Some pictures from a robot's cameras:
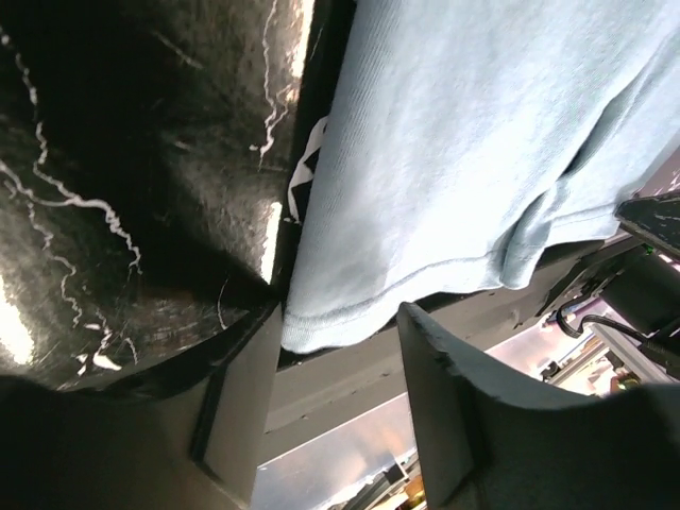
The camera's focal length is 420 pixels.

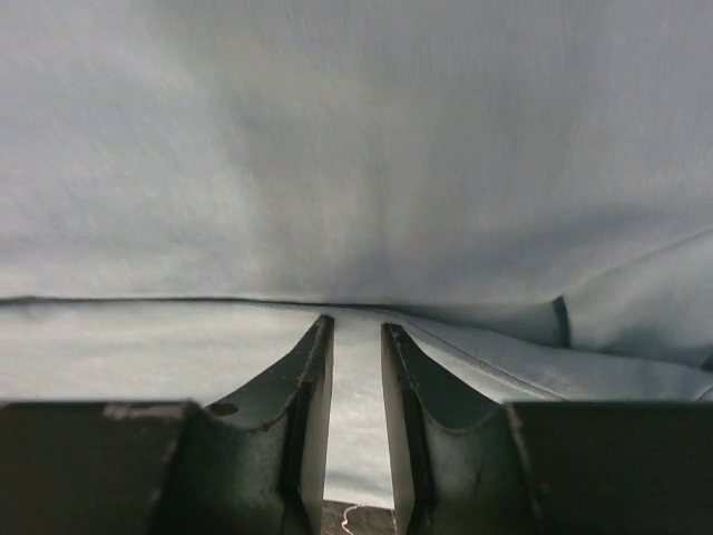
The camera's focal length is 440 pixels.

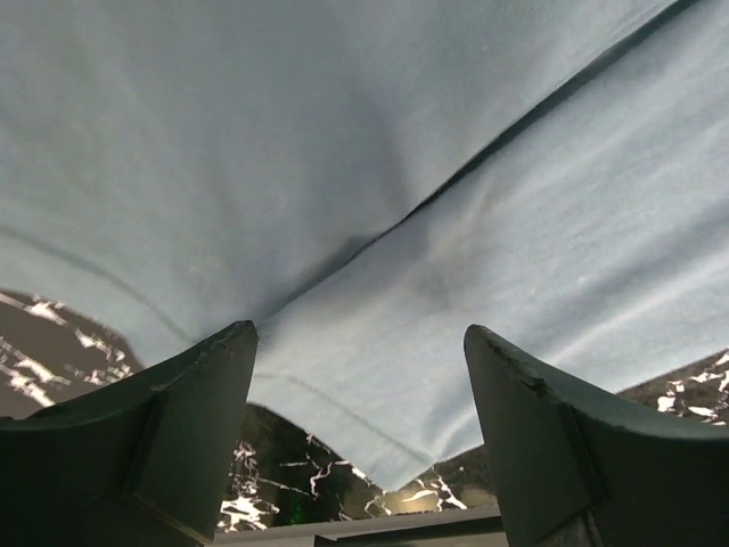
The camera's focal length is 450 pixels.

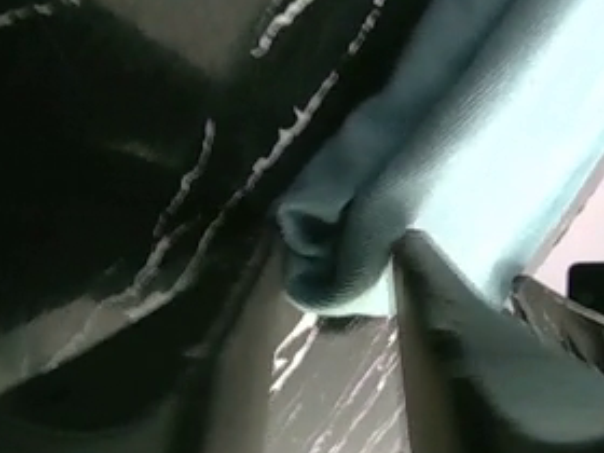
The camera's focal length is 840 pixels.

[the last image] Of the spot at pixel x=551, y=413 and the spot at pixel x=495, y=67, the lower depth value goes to the spot at pixel x=551, y=413.
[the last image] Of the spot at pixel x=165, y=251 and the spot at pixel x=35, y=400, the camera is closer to the spot at pixel x=35, y=400.
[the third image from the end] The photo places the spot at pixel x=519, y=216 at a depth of 11.8 centimetres.
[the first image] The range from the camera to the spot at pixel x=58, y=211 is 8.4 centimetres.
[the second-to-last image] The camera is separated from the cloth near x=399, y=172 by 13.2 centimetres.
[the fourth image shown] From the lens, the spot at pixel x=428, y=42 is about 14.2 centimetres away.
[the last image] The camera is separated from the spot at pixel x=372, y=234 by 14.6 centimetres.
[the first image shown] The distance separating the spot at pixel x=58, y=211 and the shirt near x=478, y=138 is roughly 11.6 centimetres.
